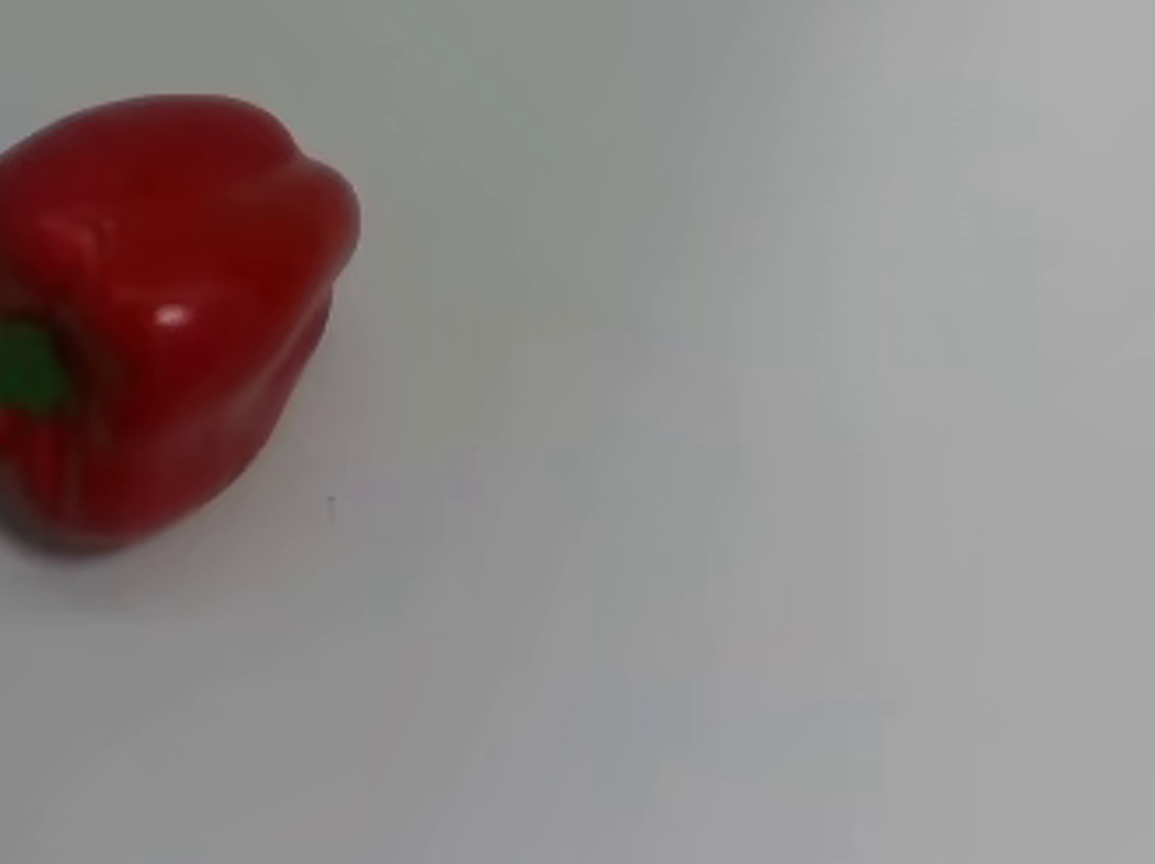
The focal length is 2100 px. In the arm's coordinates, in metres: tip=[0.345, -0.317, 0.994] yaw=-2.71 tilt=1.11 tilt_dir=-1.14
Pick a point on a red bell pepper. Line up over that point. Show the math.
Red bell pepper: pixel (124, 302)
Spot straight below the gripper: below the image
Gap right in the image ≈ -0.047 m
Gap up in the image ≈ 0.169 m
Image right, in the arm's axes = (cos(yaw), sin(yaw)) = (cos(-2.71), sin(-2.71)) = (-0.908, -0.418)
Image up, in the arm's axes = (-sin(yaw), cos(yaw)) = (0.418, -0.908)
Move = gap right × image right + gap up × image up = -0.047 × (-0.908, -0.418) + 0.169 × (0.418, -0.908) = (0.113, -0.134) m
Goal = tip + move = (0.345, -0.317) + (0.113, -0.134) = (0.458, -0.451) m
Distance to move = √(0.113² + (-0.134)²) = 0.175 m
Lined up before moving (within 0.02 m)? 0.175 ≥ 0.02, so no
